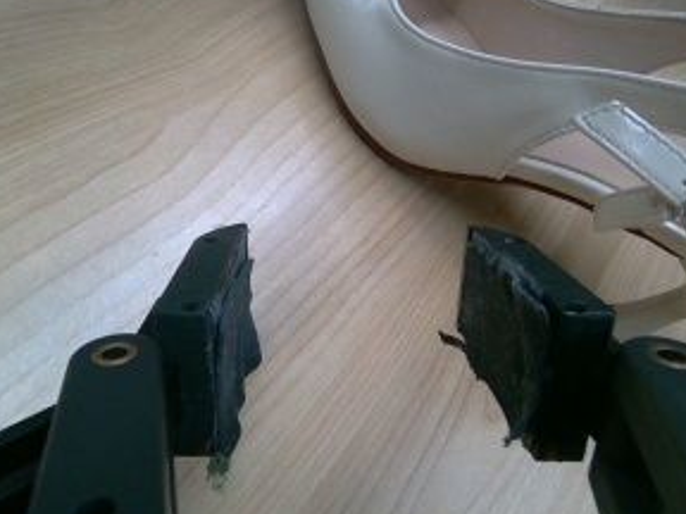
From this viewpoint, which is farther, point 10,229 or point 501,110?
point 501,110

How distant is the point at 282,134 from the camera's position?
0.560ft

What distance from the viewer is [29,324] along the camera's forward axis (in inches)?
4.50

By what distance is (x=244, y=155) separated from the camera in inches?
6.32

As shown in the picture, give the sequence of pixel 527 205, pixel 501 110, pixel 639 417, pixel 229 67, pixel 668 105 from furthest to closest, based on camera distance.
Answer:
1. pixel 527 205
2. pixel 229 67
3. pixel 501 110
4. pixel 668 105
5. pixel 639 417

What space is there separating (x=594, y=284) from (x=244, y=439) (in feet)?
0.475

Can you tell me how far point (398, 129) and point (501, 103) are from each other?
0.115 ft

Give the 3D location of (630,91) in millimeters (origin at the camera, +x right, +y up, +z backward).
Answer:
(66, 38, -125)

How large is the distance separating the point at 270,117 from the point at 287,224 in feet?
0.134

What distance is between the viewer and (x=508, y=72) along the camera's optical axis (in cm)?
14.2

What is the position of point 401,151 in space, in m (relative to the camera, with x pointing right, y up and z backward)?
(0.019, 0.035, -0.174)

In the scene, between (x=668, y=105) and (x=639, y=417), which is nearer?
(x=639, y=417)

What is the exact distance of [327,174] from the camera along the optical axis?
0.171 meters

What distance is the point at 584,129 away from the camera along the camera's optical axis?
122mm

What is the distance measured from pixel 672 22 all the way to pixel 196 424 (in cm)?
17.3

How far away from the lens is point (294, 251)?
6.01 inches

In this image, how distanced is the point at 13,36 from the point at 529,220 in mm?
184

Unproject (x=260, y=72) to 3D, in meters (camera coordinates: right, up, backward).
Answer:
(-0.029, 0.064, -0.179)

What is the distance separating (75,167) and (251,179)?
0.050 m

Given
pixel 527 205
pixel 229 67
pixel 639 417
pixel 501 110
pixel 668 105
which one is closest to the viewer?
pixel 639 417

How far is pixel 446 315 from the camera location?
0.165 meters

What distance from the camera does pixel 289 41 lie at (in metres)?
0.192

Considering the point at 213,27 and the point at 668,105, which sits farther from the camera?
the point at 213,27
